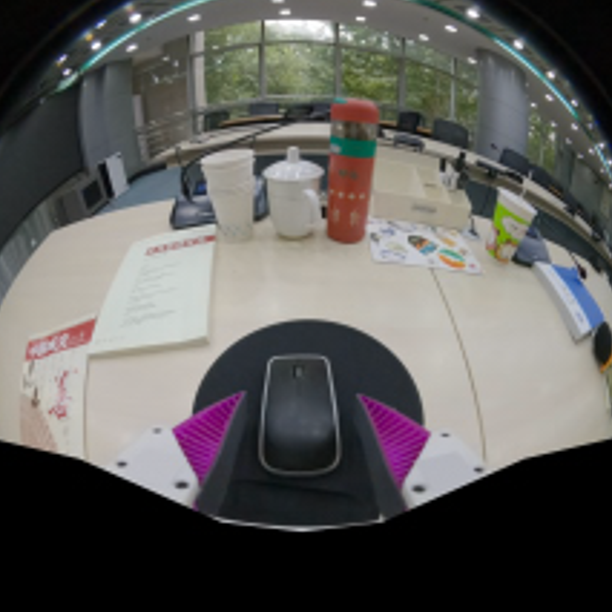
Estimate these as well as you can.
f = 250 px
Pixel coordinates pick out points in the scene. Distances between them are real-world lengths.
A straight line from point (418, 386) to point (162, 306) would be 31.0 centimeters long.
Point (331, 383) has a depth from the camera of 21.3 centimeters.
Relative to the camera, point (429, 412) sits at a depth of 20.5 centimeters.
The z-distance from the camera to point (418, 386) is 22.5 centimeters.
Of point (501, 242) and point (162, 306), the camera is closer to point (162, 306).
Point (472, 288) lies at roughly 32.5 centimeters from the camera.
